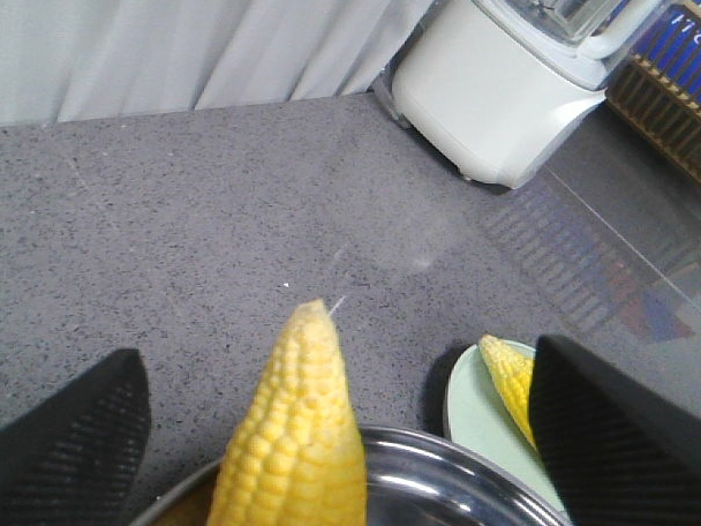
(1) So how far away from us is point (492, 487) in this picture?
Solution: About 0.225 meters
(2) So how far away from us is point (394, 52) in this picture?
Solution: About 0.647 meters
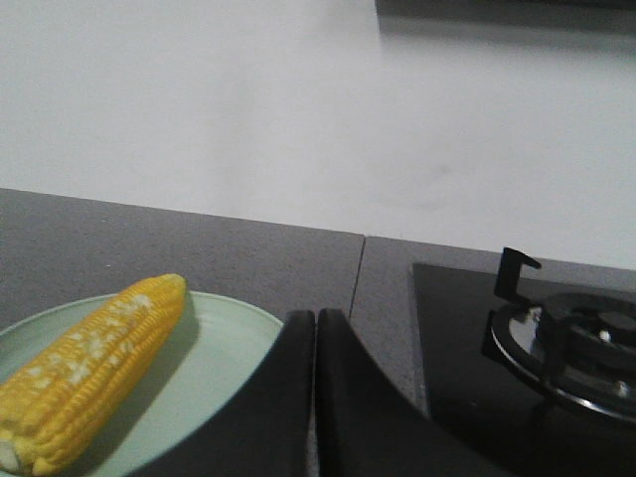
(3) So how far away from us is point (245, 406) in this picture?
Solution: About 0.073 meters
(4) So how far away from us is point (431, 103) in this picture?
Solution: About 0.626 meters
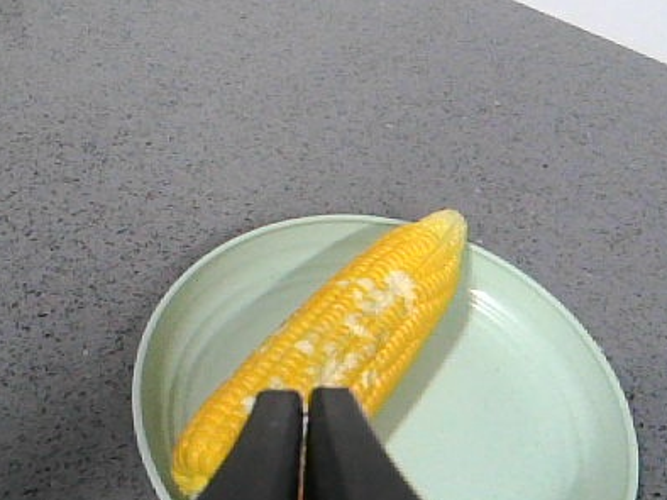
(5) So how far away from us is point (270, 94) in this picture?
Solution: About 0.510 meters
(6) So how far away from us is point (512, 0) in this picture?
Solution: About 0.651 meters
